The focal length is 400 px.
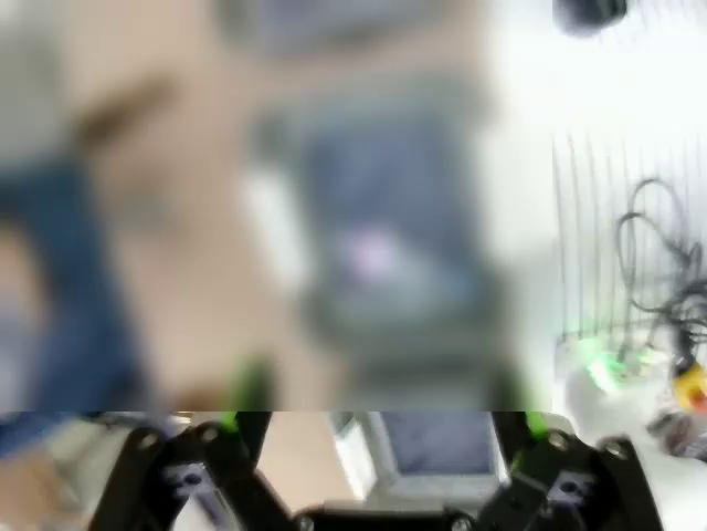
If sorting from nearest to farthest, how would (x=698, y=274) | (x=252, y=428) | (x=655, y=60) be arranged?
1. (x=252, y=428)
2. (x=655, y=60)
3. (x=698, y=274)

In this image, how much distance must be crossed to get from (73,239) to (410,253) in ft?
1.789

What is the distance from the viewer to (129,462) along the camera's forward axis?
82 mm

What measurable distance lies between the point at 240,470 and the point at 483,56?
43.8 centimetres

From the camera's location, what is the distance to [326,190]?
0.438 metres

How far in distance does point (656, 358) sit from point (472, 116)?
1.817 feet

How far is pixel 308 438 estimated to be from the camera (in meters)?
0.630

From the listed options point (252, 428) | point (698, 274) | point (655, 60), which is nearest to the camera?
point (252, 428)

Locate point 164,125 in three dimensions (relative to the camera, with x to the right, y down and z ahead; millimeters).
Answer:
(-259, -199, 481)

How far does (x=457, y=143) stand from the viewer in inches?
15.79

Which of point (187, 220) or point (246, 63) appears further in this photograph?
point (187, 220)

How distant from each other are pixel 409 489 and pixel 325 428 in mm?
181

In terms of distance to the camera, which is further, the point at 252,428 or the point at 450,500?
the point at 450,500

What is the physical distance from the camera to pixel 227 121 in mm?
462

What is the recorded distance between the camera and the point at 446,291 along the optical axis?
443 mm

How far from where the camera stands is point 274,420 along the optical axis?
0.632 meters

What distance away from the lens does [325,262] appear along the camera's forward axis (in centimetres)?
46.0

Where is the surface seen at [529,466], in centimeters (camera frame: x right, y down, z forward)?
(4.3, 4.8, 8.4)

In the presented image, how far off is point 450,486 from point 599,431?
0.260 metres

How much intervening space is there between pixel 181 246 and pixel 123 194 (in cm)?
13.2

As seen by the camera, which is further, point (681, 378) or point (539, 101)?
point (681, 378)

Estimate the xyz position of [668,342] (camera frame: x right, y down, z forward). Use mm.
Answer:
(556, 125, 543)

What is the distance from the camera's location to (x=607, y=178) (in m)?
0.506
